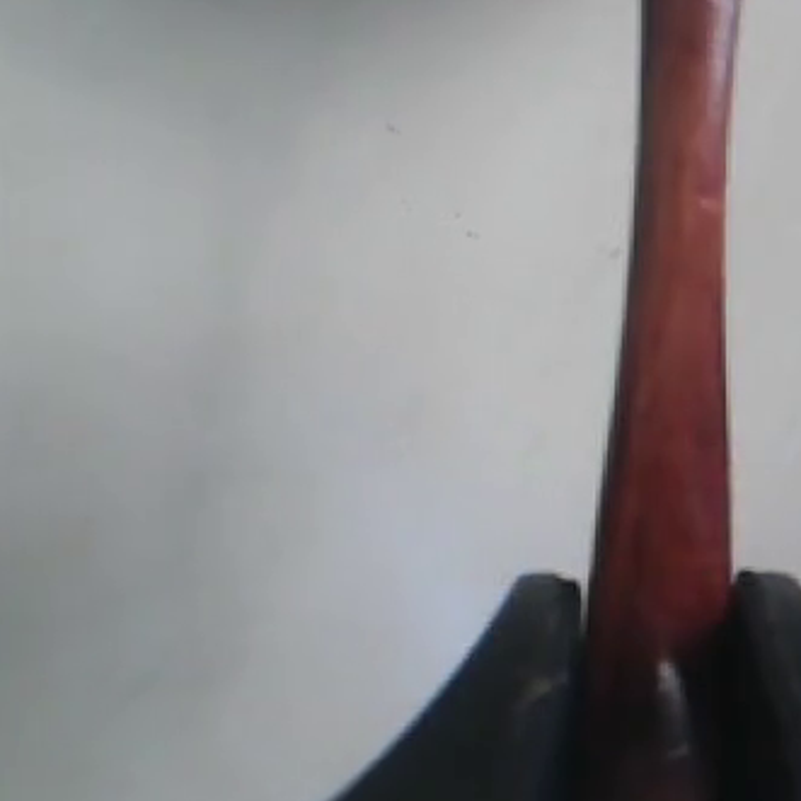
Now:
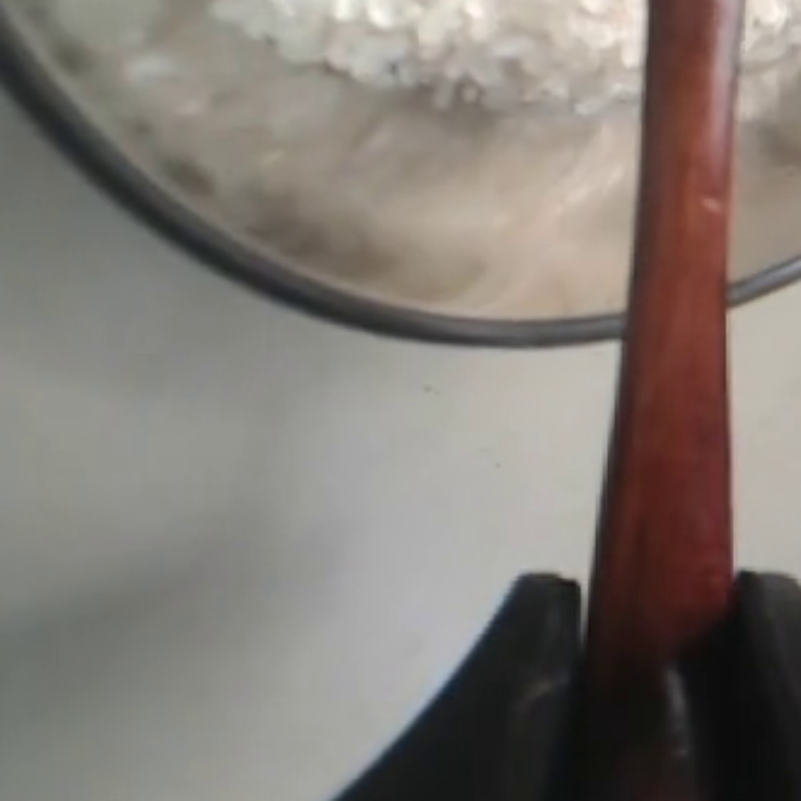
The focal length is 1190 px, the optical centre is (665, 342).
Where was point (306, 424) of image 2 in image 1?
[276, 153]
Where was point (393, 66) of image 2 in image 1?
out of view
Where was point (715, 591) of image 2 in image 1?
on the gripper
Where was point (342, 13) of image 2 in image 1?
out of view
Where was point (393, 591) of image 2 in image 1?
[378, 368]
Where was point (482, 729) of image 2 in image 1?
on the gripper
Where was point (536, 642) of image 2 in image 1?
on the gripper
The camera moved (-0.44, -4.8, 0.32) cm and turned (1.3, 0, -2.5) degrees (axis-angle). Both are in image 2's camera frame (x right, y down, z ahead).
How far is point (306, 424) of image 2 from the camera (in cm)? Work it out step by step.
Same point in image 1: (276, 153)
Lens distortion: small
With the camera's turn undone = (276, 153) rotated by (-1.3, 0, 2.5) degrees = (285, 164)
Parallax in y = 164 - 424 = -260 px
Pixels from centre = 164 - 342 = -178 px
Depth = (focal length × move down - pixels from centre × move ahead) / parallax = (1190 × (-4.8) - (-178) × 0.32) / (-260) = (-5712 - (-56.96)) / (-260) = -5655.04 / (-260) = 21.8 cm
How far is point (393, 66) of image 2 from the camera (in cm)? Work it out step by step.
Same point in image 1: out of view, so can't triangulate
Depth by eye ≈ 12.1 cm
